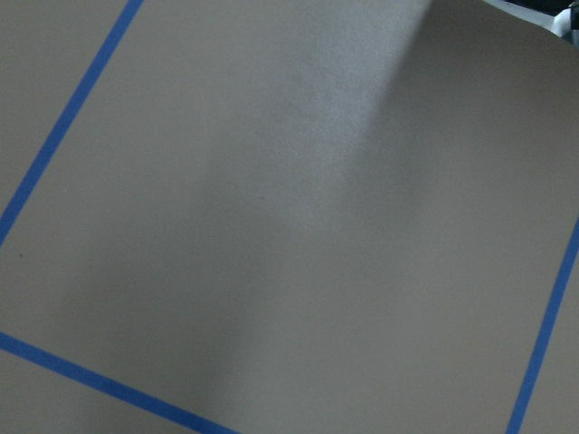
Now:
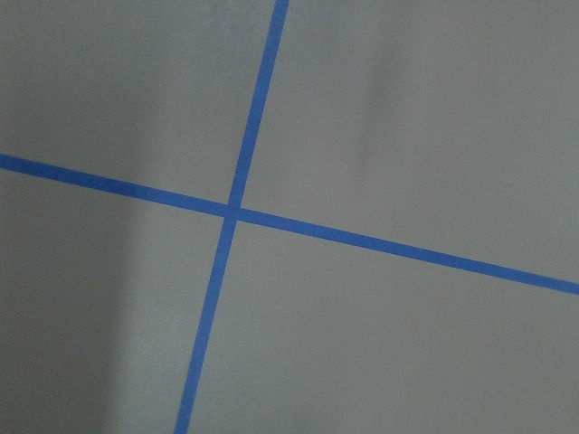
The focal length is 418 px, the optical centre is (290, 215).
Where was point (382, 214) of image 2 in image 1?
out of view
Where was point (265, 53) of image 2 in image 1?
[527, 378]
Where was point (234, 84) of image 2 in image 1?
[495, 405]
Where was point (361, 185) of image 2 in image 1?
out of view
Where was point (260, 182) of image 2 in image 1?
out of view
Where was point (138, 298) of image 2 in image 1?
out of view
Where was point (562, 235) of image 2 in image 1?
out of view
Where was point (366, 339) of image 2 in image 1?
out of view
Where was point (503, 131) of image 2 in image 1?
out of view
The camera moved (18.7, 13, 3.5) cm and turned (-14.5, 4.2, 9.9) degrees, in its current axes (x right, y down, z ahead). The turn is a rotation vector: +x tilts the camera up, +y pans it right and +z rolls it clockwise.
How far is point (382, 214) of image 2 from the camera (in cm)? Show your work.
Same point in image 1: out of view, so can't triangulate
Depth by eye ≈ 34.2 cm
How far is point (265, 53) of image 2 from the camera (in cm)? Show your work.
Same point in image 1: (527, 378)
Lens distortion: small
Without the rotation = (527, 378) rotated by (14.5, -4.2, -9.9) degrees = (491, 226)
Disparity in x = 491 - 265 = 226 px
Pixels from centre = 491 - 290 = 201 px
Depth = (focal length × move right - pixels from centre × move ahead) / disparity = (418 × 18.7 - 201 × 3.5) / 226 = (7816.6 - 703.5) / 226 = 7113.1 / 226 = 31.5 cm
